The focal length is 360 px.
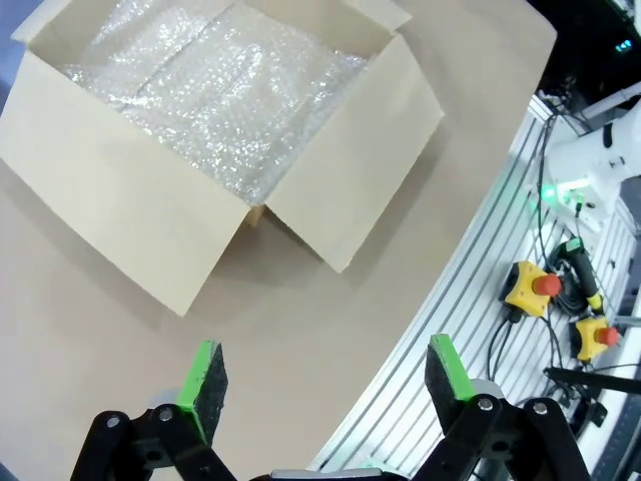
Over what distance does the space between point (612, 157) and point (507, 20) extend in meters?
0.323

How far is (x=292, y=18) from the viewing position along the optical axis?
40.6cm

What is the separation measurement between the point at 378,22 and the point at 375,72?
83 mm

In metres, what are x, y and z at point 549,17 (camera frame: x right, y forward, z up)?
(0.990, 1.116, 0.985)

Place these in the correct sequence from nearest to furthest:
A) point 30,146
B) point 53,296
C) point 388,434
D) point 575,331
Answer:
point 30,146 < point 53,296 < point 388,434 < point 575,331

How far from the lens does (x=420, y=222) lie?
0.436 metres

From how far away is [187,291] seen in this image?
32.1 centimetres

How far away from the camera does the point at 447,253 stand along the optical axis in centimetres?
44.0

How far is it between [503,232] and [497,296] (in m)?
0.121

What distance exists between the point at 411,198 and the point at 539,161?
0.449 metres

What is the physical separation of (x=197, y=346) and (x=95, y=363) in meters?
0.128

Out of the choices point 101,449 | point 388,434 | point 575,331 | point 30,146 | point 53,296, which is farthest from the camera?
point 575,331

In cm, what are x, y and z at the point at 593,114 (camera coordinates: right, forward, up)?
(159.6, 159.2, 76.6)

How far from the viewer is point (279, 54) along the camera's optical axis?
0.414 meters

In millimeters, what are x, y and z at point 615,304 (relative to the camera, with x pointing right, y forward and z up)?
(743, 689, -146)

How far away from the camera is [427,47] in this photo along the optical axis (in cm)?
47.0

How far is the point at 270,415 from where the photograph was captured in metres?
0.378

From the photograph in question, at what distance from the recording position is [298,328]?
39.5cm

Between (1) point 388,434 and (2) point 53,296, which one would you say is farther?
(1) point 388,434

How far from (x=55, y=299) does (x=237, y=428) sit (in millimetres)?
261

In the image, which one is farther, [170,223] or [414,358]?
[414,358]

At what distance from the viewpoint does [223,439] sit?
0.365 metres

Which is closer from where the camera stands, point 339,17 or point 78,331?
point 78,331
